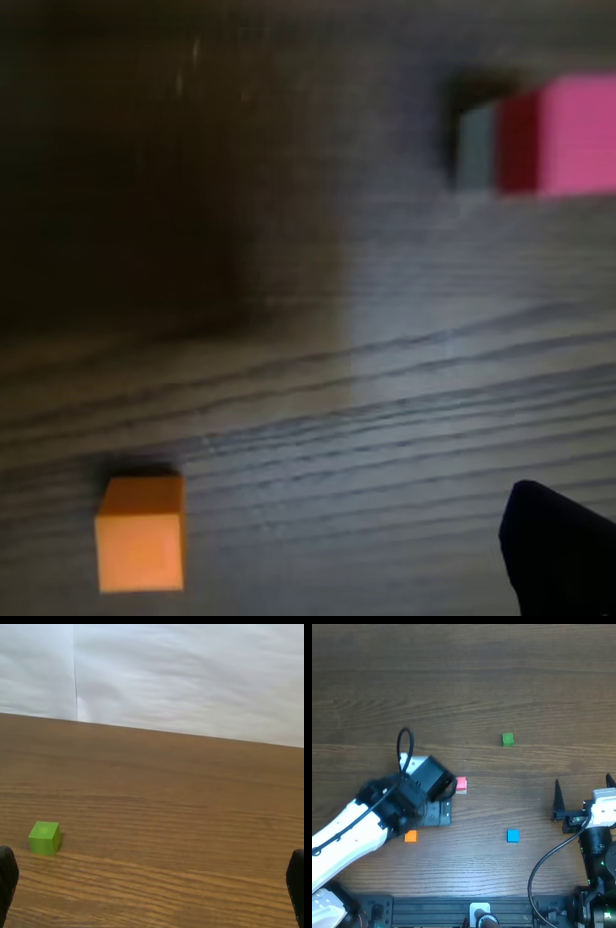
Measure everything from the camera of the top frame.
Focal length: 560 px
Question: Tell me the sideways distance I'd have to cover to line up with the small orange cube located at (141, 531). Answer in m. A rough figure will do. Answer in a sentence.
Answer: Centering the tool tip on the small orange cube located at (141, 531) calls for a sideways translation of 0.03 m to the left.

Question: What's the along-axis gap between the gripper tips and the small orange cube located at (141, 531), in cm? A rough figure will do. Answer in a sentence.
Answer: The forward offset of the small orange cube located at (141, 531) from the gripper's fingertips along the tool axis is 5 cm.

